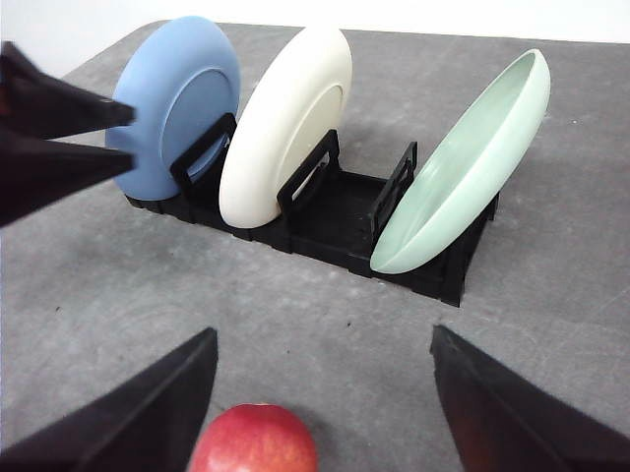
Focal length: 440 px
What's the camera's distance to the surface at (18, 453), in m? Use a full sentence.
From the viewpoint of this photo, the surface at (18, 453) is 0.068 m away.
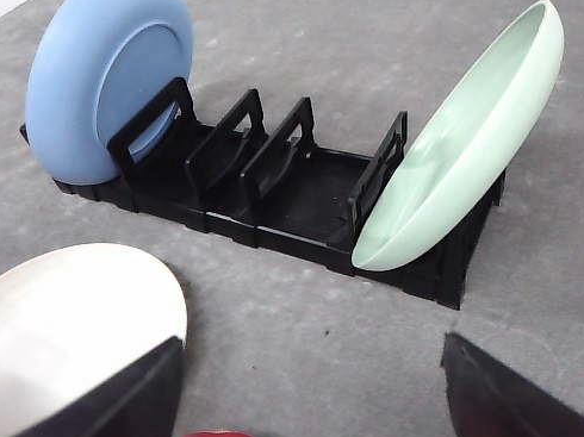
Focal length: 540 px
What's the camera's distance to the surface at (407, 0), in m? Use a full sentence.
From the viewpoint of this photo, the surface at (407, 0) is 0.687 m away.
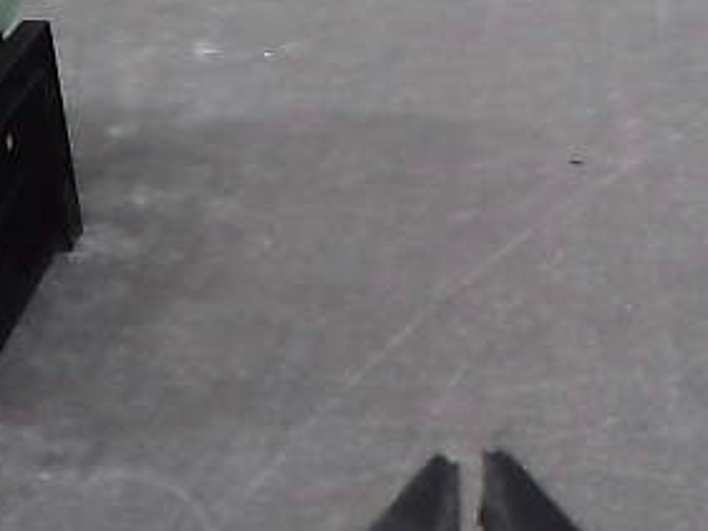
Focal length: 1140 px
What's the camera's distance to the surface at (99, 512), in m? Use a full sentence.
From the viewpoint of this photo, the surface at (99, 512) is 0.297 m away.
